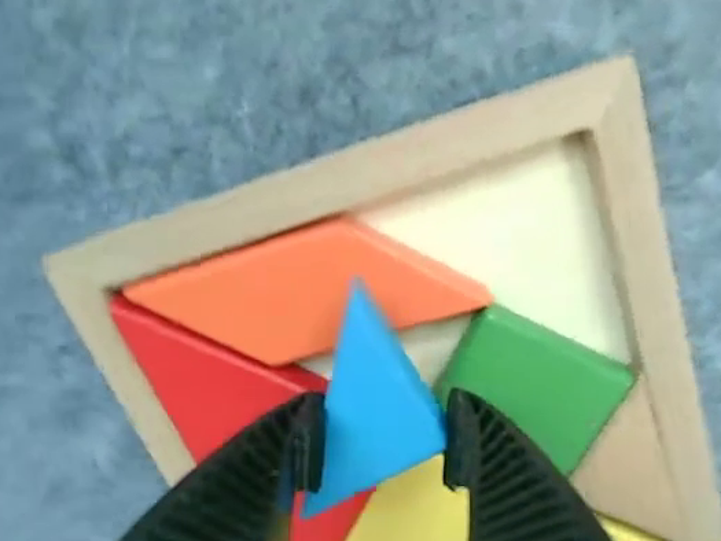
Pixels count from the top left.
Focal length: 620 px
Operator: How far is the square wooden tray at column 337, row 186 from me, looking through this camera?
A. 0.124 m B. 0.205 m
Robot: A.
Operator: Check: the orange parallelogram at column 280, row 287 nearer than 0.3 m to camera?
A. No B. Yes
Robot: B.
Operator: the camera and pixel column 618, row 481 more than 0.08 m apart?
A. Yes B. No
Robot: A.
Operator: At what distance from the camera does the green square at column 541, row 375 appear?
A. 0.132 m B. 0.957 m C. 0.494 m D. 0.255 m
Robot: A.
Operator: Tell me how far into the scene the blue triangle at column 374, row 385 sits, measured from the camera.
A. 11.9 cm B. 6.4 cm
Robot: A.
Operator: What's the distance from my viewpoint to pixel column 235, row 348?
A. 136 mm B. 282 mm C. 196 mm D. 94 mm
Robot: A.
